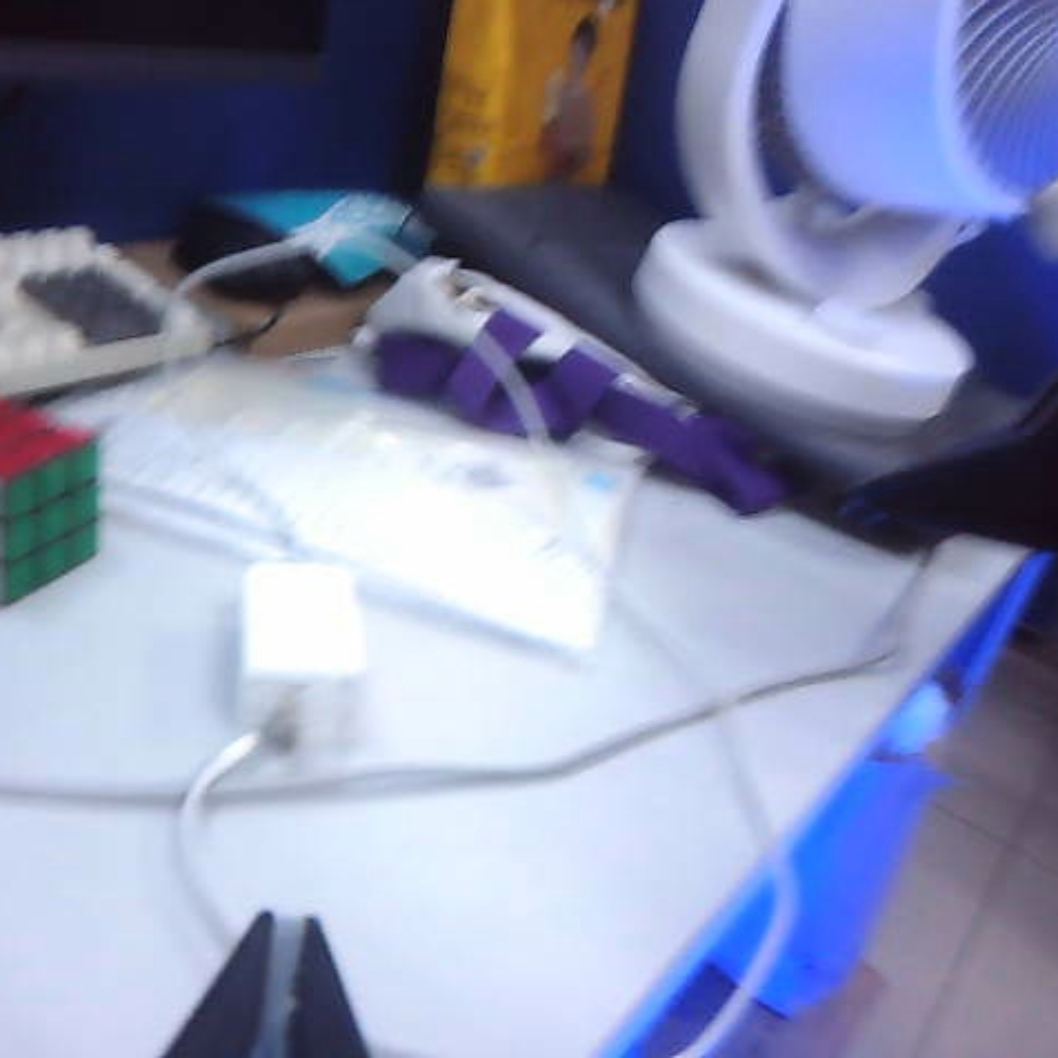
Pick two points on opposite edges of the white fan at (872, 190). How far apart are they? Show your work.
Real span ≈ 17.5 cm
Edges: (683, 149), (1002, 219)
Span in pixels = √((1002 - 683)² + (219 - 149)²) = 327 px
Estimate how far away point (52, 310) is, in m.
0.58
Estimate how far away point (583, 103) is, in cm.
86.7
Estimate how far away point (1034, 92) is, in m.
0.50
